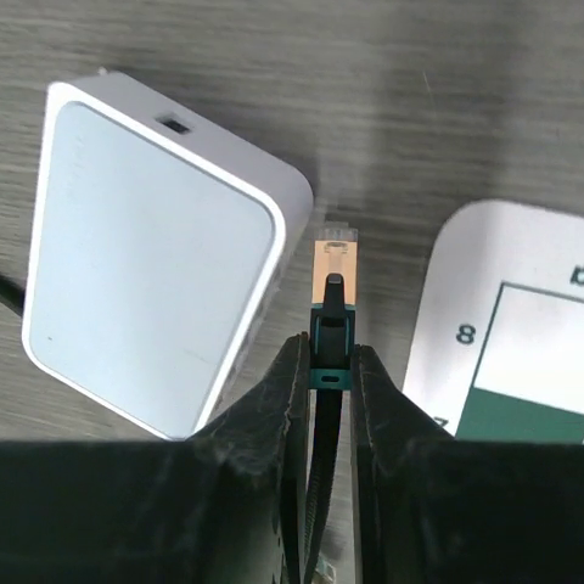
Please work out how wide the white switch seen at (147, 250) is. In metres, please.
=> about 0.072 metres
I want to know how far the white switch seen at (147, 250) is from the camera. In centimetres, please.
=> about 14.7 centimetres
